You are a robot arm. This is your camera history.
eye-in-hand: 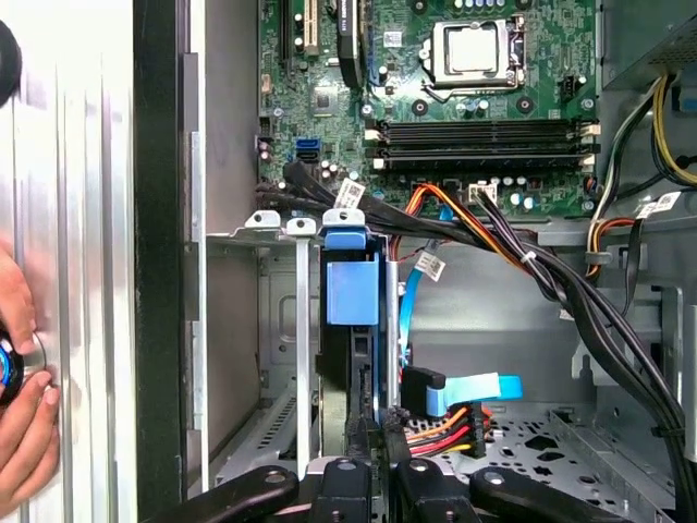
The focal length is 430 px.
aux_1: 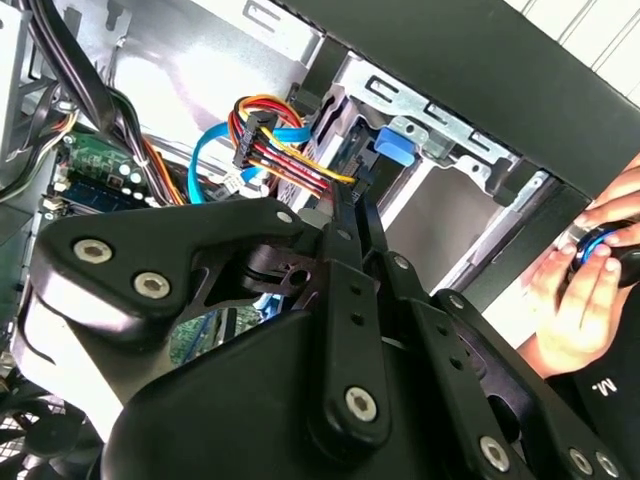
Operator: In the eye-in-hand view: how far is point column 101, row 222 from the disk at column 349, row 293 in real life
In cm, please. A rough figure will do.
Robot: 27
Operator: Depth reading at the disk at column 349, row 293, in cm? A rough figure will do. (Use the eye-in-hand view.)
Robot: 18
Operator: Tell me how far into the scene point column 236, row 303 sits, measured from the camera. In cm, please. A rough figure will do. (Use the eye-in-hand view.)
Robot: 28
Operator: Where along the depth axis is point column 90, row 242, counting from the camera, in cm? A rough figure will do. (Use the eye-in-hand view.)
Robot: 36
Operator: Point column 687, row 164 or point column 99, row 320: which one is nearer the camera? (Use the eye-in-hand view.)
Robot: point column 687, row 164
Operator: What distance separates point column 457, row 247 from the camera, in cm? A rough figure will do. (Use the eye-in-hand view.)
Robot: 33
